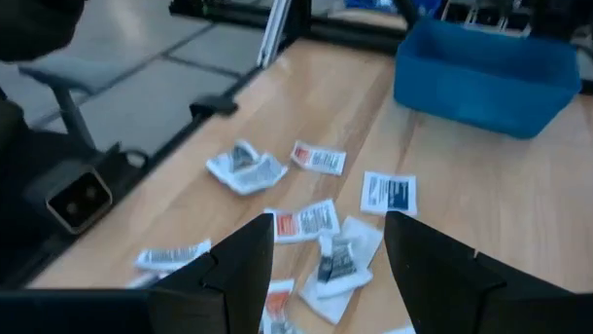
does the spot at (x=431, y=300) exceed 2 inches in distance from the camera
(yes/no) yes
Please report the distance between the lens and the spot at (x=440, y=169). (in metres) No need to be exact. approximately 0.32 metres
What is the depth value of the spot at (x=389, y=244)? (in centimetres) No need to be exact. approximately 10 centimetres
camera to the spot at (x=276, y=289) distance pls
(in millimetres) approximately 230 millimetres
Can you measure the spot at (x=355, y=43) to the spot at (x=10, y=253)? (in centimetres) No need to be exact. approximately 50 centimetres
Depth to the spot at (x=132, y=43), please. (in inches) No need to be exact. approximately 90 inches
